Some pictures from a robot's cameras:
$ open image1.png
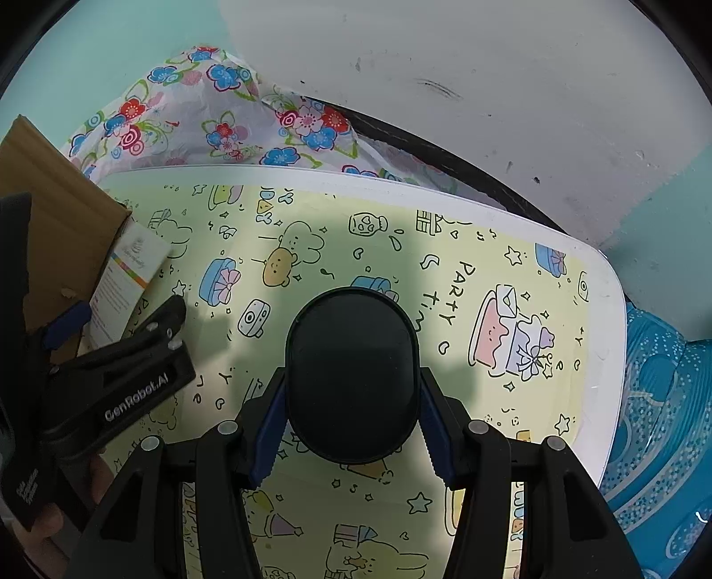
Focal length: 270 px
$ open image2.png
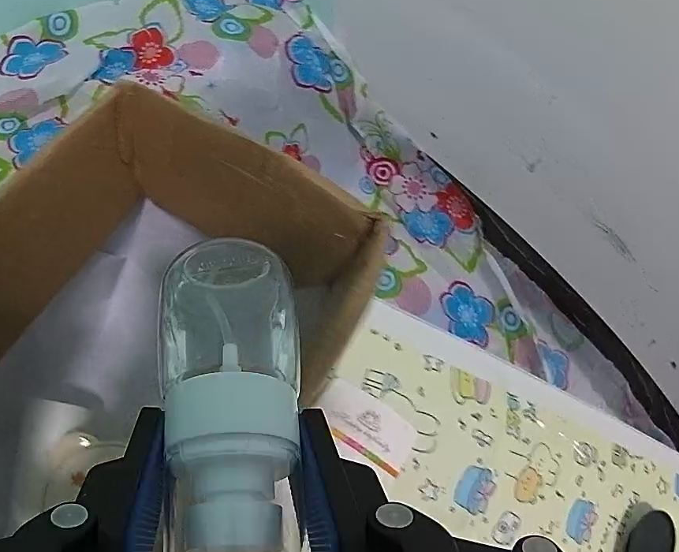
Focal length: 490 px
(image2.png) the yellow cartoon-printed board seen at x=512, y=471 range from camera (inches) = 12
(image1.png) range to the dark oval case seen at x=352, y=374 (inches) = 4
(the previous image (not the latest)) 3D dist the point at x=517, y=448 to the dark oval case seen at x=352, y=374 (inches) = 3
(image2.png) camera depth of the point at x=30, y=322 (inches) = 8
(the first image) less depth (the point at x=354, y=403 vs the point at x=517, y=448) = point at x=517, y=448
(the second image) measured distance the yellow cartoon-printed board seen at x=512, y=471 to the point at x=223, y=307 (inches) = 11
